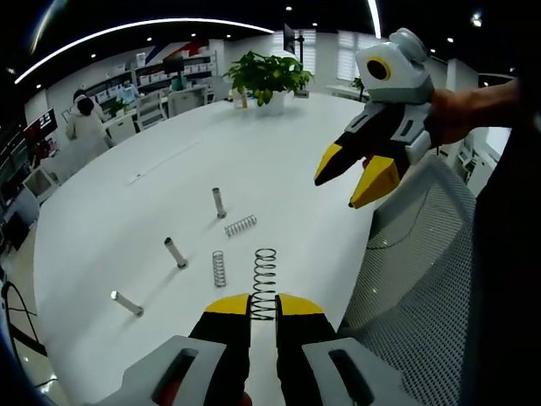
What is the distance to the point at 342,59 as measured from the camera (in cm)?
382.2

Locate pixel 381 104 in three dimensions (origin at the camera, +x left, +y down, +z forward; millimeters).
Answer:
(-126, -113, 162)

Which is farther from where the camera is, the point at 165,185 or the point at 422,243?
the point at 165,185

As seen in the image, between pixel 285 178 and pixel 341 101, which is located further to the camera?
pixel 341 101

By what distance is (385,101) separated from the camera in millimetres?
154

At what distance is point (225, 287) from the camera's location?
218 mm

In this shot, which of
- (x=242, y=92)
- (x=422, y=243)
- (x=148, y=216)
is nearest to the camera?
(x=422, y=243)

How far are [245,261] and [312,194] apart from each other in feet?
0.625

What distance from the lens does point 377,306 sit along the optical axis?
0.191 meters

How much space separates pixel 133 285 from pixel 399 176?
0.356m

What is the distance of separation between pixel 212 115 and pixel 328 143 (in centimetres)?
68.7

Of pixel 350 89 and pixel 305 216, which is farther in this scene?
pixel 350 89

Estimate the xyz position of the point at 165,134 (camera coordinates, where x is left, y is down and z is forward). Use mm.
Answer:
(492, -328, 726)

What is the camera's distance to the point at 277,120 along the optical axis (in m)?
0.762

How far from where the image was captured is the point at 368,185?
0.124 m

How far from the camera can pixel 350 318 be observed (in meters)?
0.193

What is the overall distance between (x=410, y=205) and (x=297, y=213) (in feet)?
0.663

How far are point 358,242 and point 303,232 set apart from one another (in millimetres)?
93

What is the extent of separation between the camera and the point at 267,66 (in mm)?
638

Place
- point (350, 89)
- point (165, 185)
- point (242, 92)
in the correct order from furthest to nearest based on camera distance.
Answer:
point (350, 89), point (242, 92), point (165, 185)

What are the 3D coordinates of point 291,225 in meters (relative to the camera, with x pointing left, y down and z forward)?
(-0.035, 0.036, 0.300)

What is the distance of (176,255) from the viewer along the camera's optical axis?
0.218 meters

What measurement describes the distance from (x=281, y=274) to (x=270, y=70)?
30.83 inches
